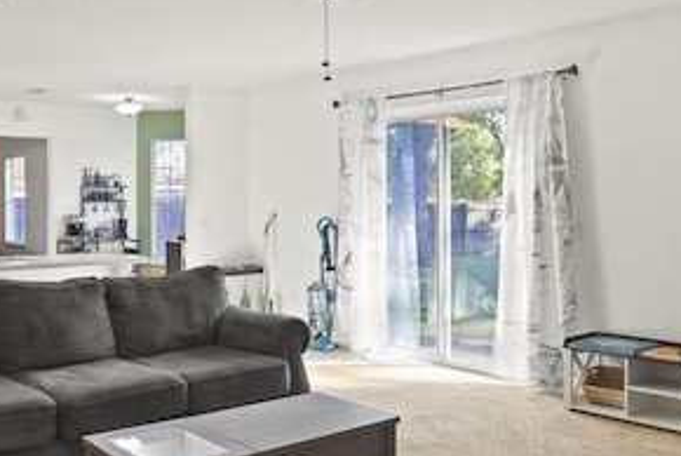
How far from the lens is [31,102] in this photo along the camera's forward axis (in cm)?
832

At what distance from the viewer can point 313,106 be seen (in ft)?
23.3

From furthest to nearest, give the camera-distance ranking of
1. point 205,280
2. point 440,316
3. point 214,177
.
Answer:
point 214,177, point 440,316, point 205,280

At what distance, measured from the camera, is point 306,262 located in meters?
7.26

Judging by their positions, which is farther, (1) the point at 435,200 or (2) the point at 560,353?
(1) the point at 435,200

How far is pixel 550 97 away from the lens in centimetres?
526

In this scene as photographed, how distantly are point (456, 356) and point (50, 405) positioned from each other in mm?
3718

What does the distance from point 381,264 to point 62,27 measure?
3168mm

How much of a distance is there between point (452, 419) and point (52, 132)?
599cm

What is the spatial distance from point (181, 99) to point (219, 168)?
46.5 inches

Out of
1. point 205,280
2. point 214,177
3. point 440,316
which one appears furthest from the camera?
point 214,177

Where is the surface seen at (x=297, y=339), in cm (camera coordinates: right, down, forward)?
(-25, 61, 426)

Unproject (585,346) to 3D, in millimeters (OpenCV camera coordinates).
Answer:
(1439, 708, 4836)

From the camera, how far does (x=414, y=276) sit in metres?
6.48

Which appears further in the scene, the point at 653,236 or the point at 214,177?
the point at 214,177

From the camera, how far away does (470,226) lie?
20.1 feet

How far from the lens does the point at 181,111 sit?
31.0 feet

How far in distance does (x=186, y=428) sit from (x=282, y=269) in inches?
184

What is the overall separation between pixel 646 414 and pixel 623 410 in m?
0.12

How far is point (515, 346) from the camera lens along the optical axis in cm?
560

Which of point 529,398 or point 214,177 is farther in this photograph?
point 214,177

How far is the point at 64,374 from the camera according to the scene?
3516 mm

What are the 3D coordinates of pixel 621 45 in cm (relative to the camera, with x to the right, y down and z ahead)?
(171, -113, 505)
